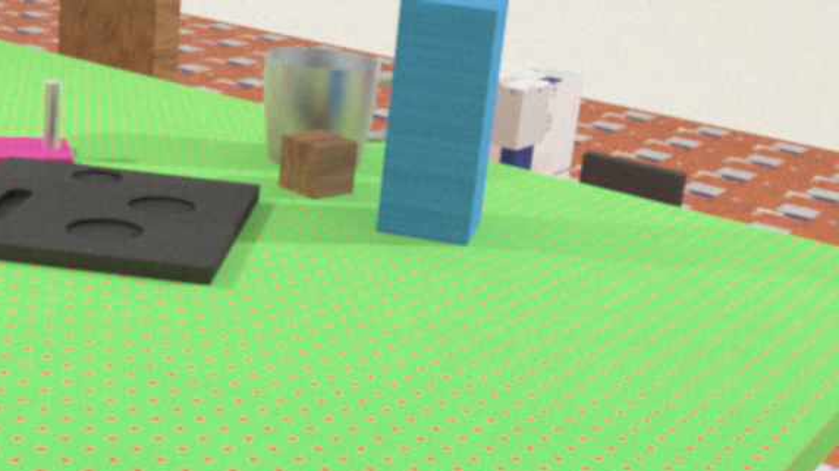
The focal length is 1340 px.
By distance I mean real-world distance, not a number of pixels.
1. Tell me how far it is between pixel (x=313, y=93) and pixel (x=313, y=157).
Approx. 0.08 m
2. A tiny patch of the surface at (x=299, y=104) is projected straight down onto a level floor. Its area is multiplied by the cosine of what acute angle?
Approx. 86 degrees
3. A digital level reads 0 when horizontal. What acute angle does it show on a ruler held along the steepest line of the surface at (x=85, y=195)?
Approx. 0 degrees
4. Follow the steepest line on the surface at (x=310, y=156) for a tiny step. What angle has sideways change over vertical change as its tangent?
Approx. 0 degrees
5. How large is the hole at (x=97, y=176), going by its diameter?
Approx. 0.03 m
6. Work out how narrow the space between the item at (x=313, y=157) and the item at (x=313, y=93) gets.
Approx. 0.02 m
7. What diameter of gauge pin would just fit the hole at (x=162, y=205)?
Approx. 0.04 m
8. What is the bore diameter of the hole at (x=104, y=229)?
Approx. 0.05 m
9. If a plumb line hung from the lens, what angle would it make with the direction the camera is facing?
Approx. 73 degrees
